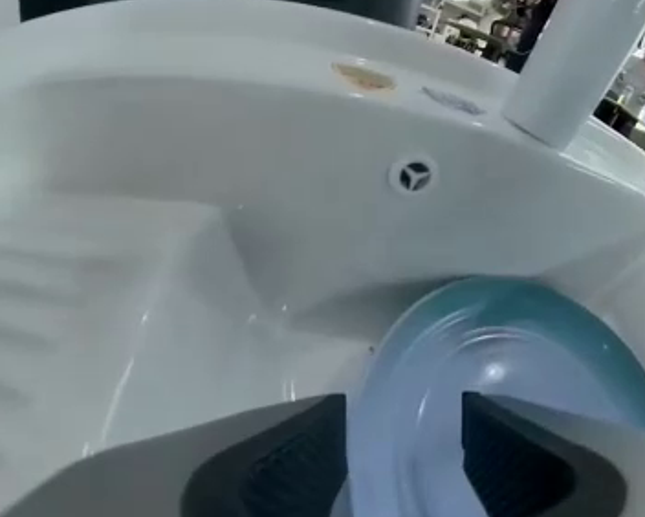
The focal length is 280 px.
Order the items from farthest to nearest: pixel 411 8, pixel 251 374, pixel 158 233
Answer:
1. pixel 411 8
2. pixel 251 374
3. pixel 158 233

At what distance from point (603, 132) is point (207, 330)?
1.244ft

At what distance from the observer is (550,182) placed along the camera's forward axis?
0.135m

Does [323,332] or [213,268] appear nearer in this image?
[213,268]

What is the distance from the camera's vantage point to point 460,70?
16.6 centimetres

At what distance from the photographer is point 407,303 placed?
0.190 metres

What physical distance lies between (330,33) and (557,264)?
0.249 m

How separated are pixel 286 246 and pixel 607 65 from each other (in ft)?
0.727

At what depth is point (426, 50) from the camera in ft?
0.532

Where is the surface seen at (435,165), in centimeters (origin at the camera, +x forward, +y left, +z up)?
(13.5, -5.8, 5.1)

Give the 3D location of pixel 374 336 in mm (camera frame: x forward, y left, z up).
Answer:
(188, -35, -55)

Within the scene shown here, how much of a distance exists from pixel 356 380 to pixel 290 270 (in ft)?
0.271

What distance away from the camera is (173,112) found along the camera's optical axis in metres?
0.120

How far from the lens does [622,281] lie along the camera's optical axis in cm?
17.6

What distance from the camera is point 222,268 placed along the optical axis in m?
0.142

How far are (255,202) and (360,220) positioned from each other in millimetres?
56

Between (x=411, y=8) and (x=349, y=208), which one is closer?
(x=349, y=208)

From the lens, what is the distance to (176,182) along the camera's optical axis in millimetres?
138

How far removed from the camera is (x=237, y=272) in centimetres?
15.4

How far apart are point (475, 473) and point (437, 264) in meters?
0.130

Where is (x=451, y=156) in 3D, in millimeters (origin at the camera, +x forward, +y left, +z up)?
(132, -67, 56)

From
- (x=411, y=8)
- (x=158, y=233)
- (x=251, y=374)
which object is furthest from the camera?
(x=411, y=8)

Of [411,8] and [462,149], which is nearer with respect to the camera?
[462,149]
